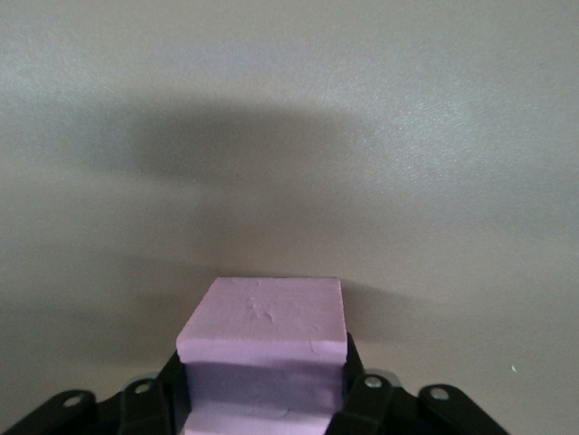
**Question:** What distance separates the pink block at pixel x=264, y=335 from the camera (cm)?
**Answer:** Around 12.8 centimeters

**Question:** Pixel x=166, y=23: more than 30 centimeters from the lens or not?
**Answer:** No

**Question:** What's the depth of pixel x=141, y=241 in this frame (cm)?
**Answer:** Around 17.8 centimeters

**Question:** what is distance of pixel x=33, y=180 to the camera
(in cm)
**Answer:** Around 17.3 centimeters

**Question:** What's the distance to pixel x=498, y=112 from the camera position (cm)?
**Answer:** Around 15.5 centimeters

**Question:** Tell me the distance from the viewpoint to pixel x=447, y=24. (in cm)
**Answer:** Around 14.8 centimeters

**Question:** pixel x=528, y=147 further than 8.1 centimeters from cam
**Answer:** Yes

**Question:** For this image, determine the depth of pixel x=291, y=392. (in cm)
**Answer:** Around 12.9 centimeters

